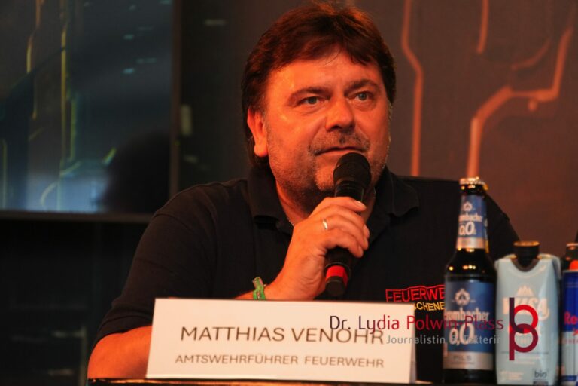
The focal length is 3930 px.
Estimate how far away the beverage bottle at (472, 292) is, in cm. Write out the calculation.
Edges: (472, 178), (468, 382)
Physical size ~ 23.6 cm
Size in the image = sqrt((472 - 468)**2 + (382 - 178)**2) = 204 px
Distance = focal length * physical size / size in the image = 3930 * 23.6 / 204 = 454.6 cm
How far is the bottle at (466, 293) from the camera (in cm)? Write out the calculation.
Edges: (471, 178), (468, 383)
Physical size ~ 23.7 cm
Size in the image = sqrt((471 - 468)**2 + (383 - 178)**2) = 205 px
Distance = focal length * physical size / size in the image = 3930 * 23.7 / 205 = 454.3 cm
